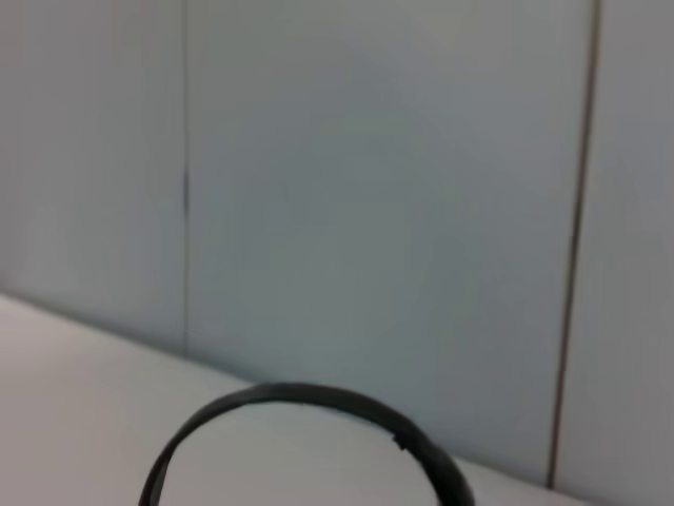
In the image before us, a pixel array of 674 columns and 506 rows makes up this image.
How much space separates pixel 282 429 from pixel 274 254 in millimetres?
162

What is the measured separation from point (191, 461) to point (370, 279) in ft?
0.653

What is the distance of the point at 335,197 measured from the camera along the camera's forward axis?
550mm

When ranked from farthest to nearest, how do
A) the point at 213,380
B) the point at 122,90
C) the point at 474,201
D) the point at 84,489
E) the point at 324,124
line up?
the point at 122,90 → the point at 213,380 → the point at 324,124 → the point at 474,201 → the point at 84,489

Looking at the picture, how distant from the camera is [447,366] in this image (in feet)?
1.666

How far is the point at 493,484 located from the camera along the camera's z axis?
46.9 centimetres

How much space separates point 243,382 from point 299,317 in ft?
0.300

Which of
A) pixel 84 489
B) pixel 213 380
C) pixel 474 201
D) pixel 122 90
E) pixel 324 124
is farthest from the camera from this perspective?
pixel 122 90

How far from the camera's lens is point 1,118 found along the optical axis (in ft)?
2.779

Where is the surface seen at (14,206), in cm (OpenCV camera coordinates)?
(-43.9, -6.4, 85.8)

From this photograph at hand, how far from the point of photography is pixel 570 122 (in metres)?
0.428

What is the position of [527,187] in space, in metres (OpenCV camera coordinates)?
(0.129, -0.047, 0.450)

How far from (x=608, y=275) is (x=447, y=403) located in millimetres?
165

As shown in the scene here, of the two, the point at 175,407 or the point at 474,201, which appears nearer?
the point at 474,201

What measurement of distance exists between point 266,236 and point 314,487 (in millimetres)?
245

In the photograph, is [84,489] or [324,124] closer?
[84,489]

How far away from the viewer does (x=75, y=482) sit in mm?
426

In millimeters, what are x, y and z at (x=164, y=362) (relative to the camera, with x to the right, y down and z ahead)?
(-186, 112, 666)

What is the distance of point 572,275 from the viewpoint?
1.445ft

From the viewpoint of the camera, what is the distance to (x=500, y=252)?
468 millimetres

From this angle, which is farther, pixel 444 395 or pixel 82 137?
pixel 82 137

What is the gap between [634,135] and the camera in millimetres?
406

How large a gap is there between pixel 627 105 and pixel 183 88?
41.8 centimetres
